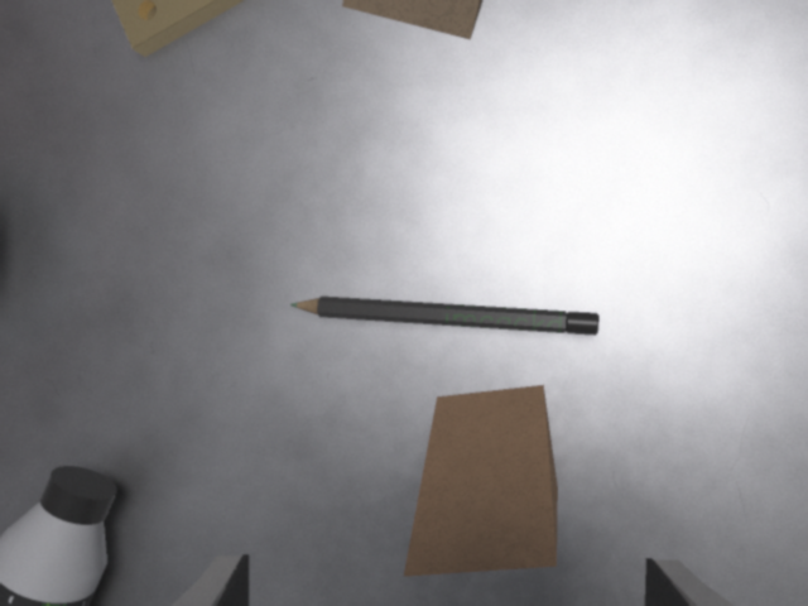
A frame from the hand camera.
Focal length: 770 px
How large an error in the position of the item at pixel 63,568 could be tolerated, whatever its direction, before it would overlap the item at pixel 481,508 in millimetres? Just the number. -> 151
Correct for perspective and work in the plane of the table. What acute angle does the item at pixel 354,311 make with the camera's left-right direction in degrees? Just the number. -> 3
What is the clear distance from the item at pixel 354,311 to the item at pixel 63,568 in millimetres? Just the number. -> 119
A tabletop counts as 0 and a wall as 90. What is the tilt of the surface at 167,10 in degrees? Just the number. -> 0
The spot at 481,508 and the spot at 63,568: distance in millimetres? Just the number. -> 196
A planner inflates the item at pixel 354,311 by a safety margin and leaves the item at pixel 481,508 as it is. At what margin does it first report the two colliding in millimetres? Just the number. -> 23
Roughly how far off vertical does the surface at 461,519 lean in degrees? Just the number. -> 23
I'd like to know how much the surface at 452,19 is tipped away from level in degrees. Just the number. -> 27
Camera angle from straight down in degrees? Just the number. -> 12
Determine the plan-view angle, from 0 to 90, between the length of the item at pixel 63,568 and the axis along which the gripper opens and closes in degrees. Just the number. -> 65
